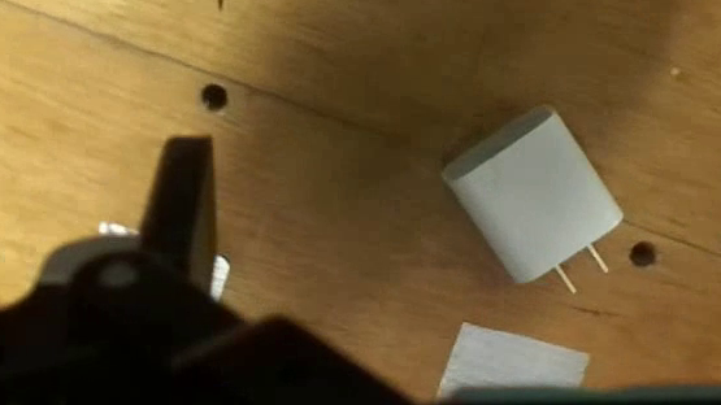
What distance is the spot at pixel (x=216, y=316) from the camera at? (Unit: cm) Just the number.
10.6
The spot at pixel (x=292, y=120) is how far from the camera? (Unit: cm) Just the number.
33.1
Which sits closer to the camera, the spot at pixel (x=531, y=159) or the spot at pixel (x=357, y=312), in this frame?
spot at pixel (x=531, y=159)
